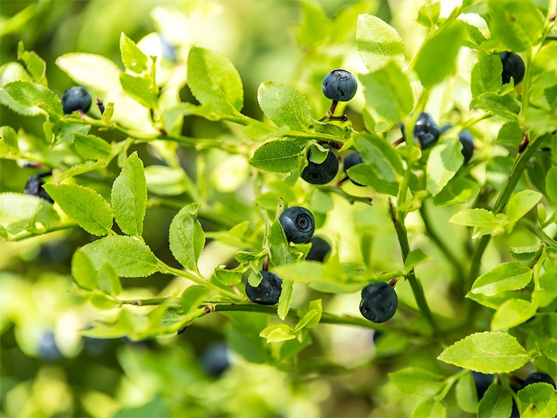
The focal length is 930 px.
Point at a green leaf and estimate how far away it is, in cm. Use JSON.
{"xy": [487, 353], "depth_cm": 17.2}
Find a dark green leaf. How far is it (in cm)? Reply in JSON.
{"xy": [130, 197], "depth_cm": 18.1}
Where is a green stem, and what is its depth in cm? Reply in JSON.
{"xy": [412, 275], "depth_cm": 18.4}
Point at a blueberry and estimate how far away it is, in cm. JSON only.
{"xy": [378, 302], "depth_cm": 18.4}
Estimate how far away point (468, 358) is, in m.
0.171
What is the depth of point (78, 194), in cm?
18.1
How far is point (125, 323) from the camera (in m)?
0.153
